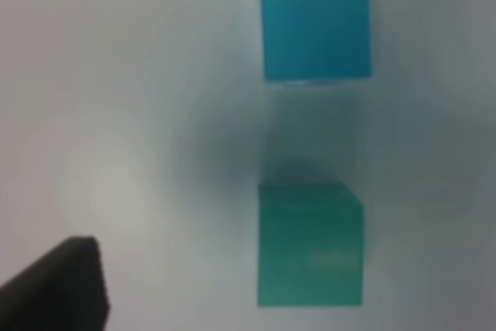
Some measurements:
distance gripper fingertips→the blue cube at [316, 26]? I need it in inches. A rough figure will do. Tell me briefly.
=> Something like 4 in.
Fingertips to the teal cube at [309, 243], what's the distance? I need it in inches. A rough figure will do. Tell me briefly.
=> 3 in, roughly.
